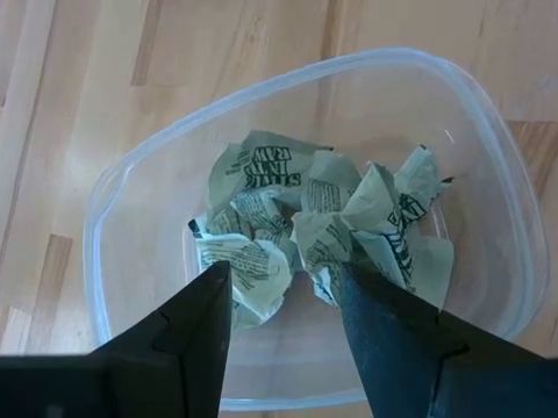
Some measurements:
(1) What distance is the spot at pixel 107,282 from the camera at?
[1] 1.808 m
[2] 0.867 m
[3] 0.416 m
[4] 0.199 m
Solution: [4]
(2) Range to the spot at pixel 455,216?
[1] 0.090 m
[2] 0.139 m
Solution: [2]
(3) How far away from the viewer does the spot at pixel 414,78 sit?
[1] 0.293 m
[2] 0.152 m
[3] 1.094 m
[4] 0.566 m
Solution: [2]
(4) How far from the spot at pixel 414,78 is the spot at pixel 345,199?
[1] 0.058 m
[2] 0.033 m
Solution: [1]
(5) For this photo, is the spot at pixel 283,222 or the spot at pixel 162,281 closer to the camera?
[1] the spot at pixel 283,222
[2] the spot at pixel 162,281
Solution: [1]
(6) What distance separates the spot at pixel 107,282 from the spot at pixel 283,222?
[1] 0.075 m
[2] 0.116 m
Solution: [2]
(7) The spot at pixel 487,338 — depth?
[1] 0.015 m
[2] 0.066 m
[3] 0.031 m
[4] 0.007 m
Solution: [2]
